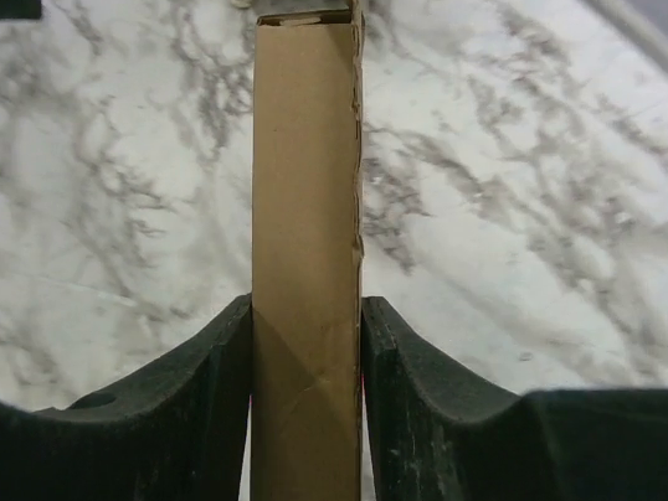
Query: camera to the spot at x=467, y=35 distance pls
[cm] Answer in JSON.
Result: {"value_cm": 49.5}
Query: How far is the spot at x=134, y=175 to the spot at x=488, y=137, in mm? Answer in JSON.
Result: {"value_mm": 320}
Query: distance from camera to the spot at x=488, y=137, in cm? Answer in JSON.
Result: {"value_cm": 44.0}
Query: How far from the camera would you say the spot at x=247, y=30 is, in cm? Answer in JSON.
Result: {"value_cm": 50.8}
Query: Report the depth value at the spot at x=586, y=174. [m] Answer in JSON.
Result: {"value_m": 0.420}
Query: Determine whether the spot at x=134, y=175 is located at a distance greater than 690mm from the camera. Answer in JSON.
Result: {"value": false}
